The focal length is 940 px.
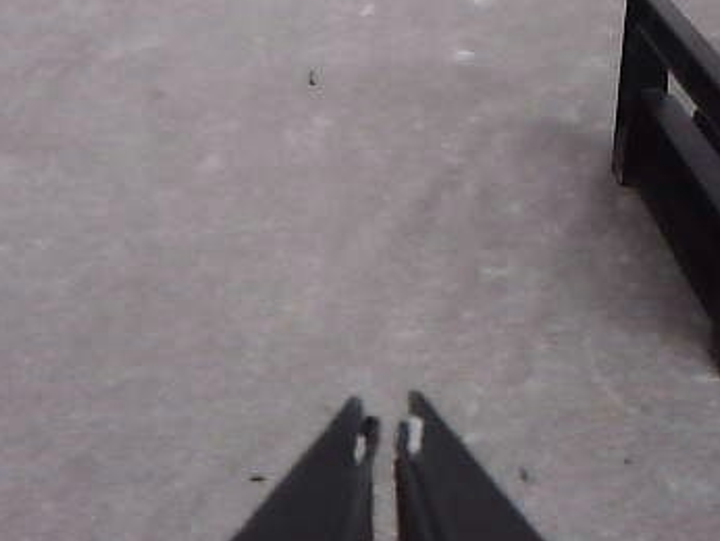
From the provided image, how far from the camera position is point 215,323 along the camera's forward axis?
321mm

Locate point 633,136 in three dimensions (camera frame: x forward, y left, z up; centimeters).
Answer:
(35.2, -10.3, 5.1)

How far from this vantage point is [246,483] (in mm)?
267

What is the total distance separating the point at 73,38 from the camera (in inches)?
20.73

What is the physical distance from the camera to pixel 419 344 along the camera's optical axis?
0.304m

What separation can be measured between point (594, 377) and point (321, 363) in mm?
84

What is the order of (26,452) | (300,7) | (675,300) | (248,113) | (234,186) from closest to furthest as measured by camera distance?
(26,452) → (675,300) → (234,186) → (248,113) → (300,7)

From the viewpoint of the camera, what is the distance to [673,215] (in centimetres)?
32.5

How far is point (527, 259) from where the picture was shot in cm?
33.3

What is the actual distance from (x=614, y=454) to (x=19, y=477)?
16.6 centimetres

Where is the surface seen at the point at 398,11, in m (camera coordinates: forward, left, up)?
(0.518, -0.021, 0.145)

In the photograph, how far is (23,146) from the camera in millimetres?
431

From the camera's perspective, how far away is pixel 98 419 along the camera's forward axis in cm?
29.2

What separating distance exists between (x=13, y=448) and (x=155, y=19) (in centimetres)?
32.2

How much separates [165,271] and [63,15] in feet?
0.909

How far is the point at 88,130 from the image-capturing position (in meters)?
0.439

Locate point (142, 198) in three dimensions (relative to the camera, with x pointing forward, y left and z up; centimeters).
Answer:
(38.7, 8.9, 2.9)

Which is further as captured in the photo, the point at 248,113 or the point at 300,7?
the point at 300,7

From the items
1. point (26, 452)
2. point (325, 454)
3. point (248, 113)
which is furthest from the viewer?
point (248, 113)

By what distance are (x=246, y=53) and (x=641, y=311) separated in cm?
27.0

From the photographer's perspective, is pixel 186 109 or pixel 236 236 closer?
pixel 236 236

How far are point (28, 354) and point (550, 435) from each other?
0.560ft
